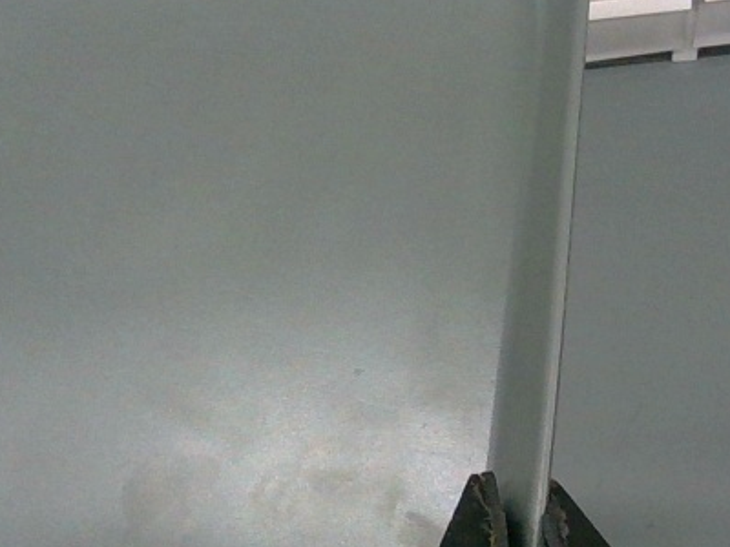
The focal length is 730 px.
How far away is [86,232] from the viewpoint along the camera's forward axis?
142mm

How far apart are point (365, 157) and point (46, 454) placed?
0.240 ft

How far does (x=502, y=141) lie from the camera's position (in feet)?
0.42

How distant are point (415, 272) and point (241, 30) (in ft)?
0.23

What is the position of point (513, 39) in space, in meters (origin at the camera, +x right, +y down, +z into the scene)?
(0.028, -0.044, 0.138)

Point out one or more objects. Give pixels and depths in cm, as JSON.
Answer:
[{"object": "tray", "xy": [190, 216], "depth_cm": 13.9}]

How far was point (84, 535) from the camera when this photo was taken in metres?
0.11

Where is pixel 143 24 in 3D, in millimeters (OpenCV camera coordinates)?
(-46, -53, 166)

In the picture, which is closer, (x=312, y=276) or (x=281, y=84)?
(x=312, y=276)

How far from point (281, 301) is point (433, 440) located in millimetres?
36

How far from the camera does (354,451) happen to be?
109mm

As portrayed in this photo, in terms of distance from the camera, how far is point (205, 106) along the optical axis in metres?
0.15

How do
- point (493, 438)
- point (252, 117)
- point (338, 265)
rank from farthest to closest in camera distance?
1. point (252, 117)
2. point (338, 265)
3. point (493, 438)

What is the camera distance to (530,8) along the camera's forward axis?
14.0 centimetres

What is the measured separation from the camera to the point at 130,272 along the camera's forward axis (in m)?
0.14

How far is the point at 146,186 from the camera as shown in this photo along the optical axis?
0.474 feet

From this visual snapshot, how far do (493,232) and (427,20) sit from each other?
0.05m
